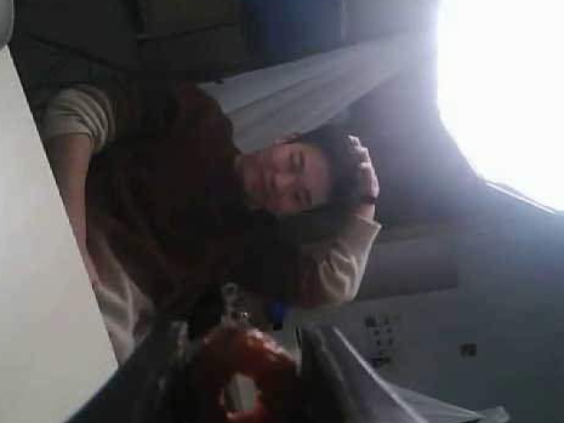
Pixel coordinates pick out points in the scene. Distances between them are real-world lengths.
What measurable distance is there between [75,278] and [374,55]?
196.5 centimetres

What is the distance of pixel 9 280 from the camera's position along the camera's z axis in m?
0.628

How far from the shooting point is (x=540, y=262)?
484.2 cm

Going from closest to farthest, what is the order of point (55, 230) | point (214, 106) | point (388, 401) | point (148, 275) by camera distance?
point (388, 401), point (55, 230), point (148, 275), point (214, 106)

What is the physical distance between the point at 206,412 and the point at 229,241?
4.243ft

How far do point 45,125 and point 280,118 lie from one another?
1.450 metres

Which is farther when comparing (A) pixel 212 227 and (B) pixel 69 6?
(B) pixel 69 6

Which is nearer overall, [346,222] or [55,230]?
[55,230]

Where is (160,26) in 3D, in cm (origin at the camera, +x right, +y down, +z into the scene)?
(-64.6, -98.8, 314.6)

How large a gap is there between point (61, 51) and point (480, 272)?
11.776ft

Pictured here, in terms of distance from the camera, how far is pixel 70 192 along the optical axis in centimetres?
113.5

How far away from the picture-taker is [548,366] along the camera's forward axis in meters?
5.119

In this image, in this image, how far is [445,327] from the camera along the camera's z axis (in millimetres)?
5063

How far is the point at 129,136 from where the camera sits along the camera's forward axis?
1294 mm

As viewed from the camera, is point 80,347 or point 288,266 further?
point 288,266

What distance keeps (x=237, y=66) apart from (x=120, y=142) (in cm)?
130.4

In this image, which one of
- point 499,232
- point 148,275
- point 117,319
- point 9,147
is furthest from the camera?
point 499,232

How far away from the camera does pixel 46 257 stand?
72.0cm

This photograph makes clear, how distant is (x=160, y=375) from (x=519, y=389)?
563.4cm

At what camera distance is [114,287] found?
1.163 m

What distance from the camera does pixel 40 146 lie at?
75.9cm

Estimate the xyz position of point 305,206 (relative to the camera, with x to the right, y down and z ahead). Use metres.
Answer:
(0.053, -0.011, 1.376)

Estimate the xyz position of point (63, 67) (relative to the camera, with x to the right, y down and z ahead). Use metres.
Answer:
(-1.067, -0.706, 2.862)
